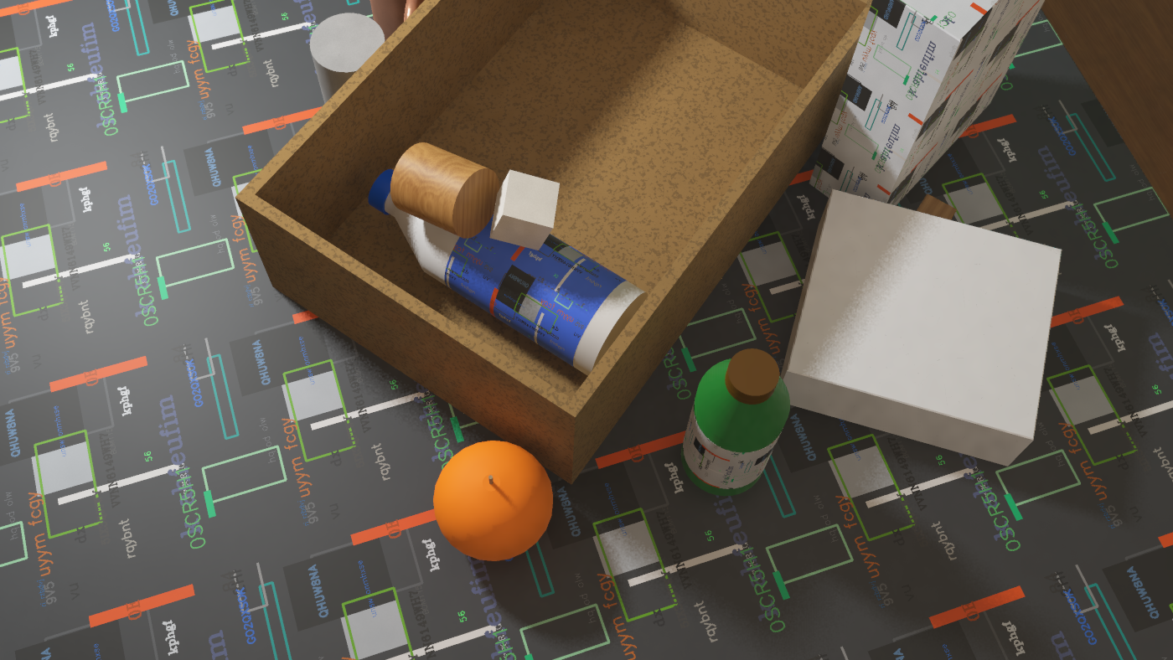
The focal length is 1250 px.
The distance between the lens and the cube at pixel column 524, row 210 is 0.787 m.
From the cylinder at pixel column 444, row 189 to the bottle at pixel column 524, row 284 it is 0.084 m.
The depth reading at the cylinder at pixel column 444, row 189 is 0.791 m.
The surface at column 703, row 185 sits 0.937 m from the camera.
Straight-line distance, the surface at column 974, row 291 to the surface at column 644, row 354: 0.234 m.
